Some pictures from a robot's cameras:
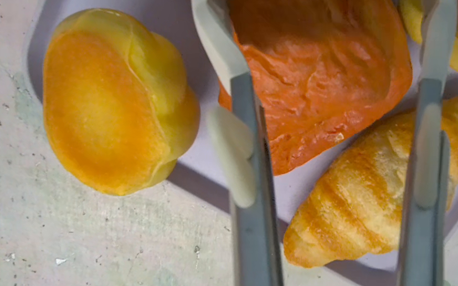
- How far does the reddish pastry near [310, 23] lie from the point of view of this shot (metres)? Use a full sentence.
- The estimated depth of the reddish pastry near [310, 23] from the camera is 0.146 meters.
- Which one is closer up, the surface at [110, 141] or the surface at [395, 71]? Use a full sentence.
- When the surface at [110, 141] and the surface at [395, 71] are compared by distance to the camera, the closer is the surface at [395, 71].
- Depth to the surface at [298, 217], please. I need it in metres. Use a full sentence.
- The distance between the lens and the surface at [298, 217] is 0.219 meters.
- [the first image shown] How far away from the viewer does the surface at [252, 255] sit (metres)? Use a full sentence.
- From the lens, the surface at [252, 255] is about 0.080 meters away.
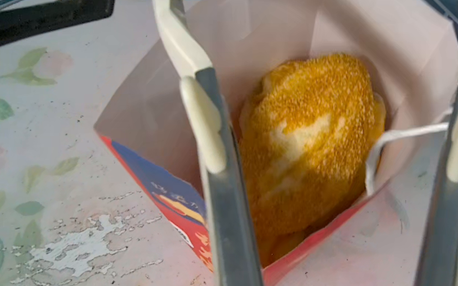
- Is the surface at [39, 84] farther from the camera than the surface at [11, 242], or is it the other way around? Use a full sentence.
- Comparing the surface at [39, 84] with the surface at [11, 242], the object at greater depth is the surface at [39, 84].
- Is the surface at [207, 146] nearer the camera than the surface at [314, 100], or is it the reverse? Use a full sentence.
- From the camera's viewpoint, the closer of the surface at [207, 146] and the surface at [314, 100] is the surface at [207, 146].
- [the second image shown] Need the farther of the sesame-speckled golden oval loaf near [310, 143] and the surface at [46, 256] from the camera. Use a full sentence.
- As for the sesame-speckled golden oval loaf near [310, 143] and the surface at [46, 256], the farther away is the surface at [46, 256].
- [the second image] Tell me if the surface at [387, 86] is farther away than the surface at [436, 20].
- yes
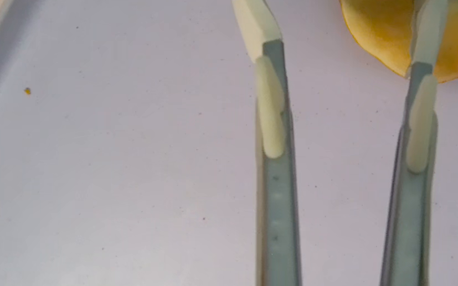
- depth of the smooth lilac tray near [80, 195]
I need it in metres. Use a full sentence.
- The z-distance from the camera to the smooth lilac tray near [80, 195] is 0.216 meters.
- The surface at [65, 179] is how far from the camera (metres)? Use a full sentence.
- The camera sees the surface at [65, 179] at a depth of 0.216 meters.
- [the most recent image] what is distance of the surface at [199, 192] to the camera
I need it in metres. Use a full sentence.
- The range from the camera to the surface at [199, 192] is 0.206 meters.
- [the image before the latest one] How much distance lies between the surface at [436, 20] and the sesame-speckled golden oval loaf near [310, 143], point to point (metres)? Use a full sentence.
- A string stretched from the surface at [436, 20] to the sesame-speckled golden oval loaf near [310, 143] would measure 0.118 meters.
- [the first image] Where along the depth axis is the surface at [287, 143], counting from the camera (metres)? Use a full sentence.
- The camera depth at the surface at [287, 143] is 0.185 meters.
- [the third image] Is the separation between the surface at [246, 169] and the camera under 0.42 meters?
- yes
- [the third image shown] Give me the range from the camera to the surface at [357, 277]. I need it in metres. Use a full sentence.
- The surface at [357, 277] appears at a camera distance of 0.199 meters.
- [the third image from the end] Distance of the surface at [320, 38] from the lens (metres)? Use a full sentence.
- From where the picture was taken, the surface at [320, 38] is about 0.146 meters away.
